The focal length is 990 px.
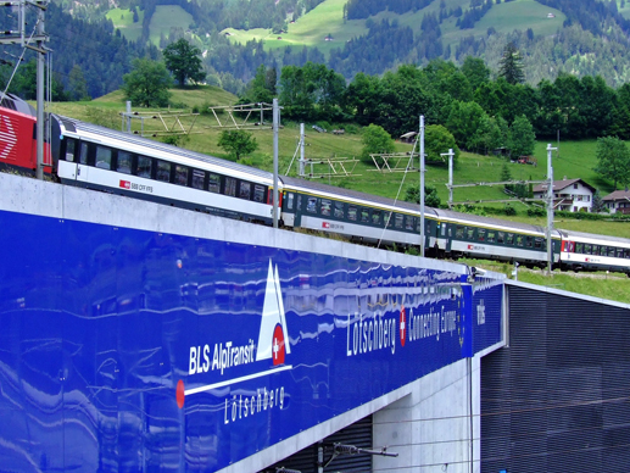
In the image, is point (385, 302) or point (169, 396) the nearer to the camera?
point (169, 396)

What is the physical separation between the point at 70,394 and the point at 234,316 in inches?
144

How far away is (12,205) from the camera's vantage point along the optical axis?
6857 mm

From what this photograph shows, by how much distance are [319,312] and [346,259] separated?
4.48 feet

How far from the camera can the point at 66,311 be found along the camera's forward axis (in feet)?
24.8

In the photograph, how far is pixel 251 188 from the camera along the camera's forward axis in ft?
121

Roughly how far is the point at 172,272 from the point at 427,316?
1148cm

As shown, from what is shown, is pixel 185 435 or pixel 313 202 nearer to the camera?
pixel 185 435

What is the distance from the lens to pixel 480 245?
59079mm

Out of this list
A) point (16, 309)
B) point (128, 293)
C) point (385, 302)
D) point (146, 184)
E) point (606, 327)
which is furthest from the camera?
point (606, 327)

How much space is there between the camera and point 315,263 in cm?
1388

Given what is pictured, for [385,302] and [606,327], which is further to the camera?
[606,327]

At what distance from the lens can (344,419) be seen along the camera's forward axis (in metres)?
15.0

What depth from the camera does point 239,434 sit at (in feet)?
36.7

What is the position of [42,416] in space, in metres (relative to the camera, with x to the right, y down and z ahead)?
(-2.01, 1.32, 7.15)

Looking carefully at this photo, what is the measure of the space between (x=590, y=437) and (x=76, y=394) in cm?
3182

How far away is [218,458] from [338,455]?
6248mm

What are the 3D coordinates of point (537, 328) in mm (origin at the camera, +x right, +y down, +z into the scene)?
(7808, 3240, 34852)

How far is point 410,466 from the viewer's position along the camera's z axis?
1843 centimetres

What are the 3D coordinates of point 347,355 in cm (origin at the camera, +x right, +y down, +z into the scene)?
(50, 182, 1508)

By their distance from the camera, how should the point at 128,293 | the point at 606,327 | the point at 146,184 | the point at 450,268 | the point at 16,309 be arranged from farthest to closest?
1. the point at 606,327
2. the point at 146,184
3. the point at 450,268
4. the point at 128,293
5. the point at 16,309

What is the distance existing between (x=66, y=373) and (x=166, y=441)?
208cm

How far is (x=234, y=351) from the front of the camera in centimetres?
1109
